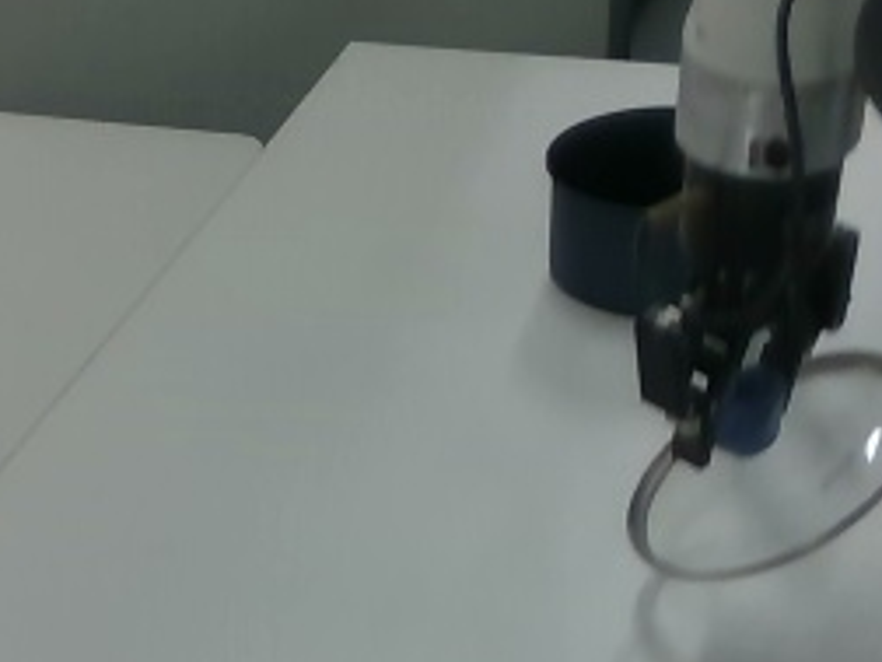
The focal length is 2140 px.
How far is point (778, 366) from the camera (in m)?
1.13
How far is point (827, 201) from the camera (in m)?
1.02
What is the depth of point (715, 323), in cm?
106.5
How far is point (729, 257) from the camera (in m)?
1.03
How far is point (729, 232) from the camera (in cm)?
102.7
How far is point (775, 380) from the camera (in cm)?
114.0
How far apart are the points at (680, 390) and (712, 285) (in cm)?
5.4
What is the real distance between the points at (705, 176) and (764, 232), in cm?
3.9
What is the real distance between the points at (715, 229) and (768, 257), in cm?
2.9
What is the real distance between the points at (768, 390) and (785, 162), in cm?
18.4
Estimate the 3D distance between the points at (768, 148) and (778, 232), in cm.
5.2
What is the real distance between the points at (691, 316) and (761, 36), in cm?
15.0
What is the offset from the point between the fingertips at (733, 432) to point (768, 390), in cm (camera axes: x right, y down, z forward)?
2.0, -2.3, 0.5
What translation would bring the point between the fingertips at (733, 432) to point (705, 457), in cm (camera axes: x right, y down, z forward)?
-2.1, 1.5, -2.6
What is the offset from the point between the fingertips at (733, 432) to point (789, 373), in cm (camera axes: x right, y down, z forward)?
2.6, -3.0, -1.4
